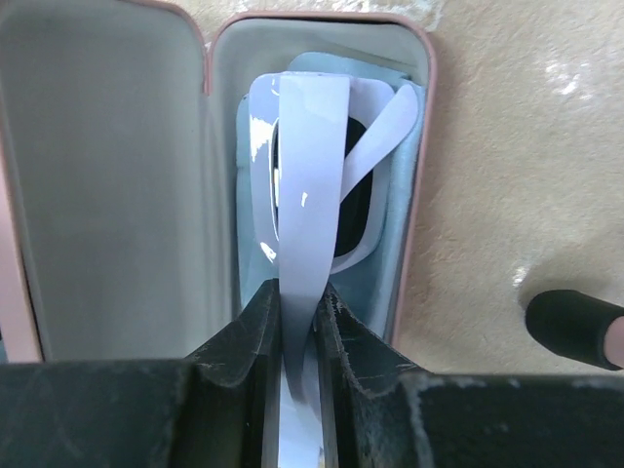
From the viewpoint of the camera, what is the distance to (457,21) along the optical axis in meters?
0.12

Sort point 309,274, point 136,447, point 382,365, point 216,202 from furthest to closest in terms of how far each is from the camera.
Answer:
point 216,202 > point 309,274 > point 382,365 > point 136,447

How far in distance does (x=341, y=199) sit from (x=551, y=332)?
0.240ft

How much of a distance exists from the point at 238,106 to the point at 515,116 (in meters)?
0.08

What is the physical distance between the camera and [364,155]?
0.11m

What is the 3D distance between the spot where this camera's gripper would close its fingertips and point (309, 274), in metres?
0.03

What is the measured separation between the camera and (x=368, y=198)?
12.5 cm

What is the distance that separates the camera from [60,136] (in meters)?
0.09

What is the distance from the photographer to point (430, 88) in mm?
120

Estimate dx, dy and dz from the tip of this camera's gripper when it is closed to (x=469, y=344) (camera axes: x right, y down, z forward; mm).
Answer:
(61, 12, 4)

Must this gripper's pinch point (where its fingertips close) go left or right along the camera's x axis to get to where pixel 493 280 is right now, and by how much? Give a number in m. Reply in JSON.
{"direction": "right", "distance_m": 0.065}

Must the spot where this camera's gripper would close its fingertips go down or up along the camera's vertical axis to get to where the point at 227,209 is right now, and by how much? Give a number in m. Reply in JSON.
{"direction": "up", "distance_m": 0.037}

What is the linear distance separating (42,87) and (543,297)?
5.57 inches

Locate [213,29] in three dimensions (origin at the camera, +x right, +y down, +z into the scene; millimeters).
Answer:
(-33, -69, 142)

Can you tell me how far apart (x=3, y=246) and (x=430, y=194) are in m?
0.12

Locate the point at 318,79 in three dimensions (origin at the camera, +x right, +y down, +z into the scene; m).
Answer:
(0.002, -0.039, 0.107)

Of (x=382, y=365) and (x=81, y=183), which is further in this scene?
(x=81, y=183)

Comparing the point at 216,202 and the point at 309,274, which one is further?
the point at 216,202

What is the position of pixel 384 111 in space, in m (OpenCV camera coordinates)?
(0.019, -0.032, 0.113)

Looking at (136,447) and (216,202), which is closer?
(136,447)

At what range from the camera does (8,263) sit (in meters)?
0.09

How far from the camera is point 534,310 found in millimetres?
130

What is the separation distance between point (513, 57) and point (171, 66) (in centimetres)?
9.6

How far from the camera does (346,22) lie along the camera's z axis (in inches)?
4.91

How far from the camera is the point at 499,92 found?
0.402 ft

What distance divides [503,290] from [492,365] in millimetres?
30

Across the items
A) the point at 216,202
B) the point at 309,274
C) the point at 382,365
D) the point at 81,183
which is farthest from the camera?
the point at 216,202
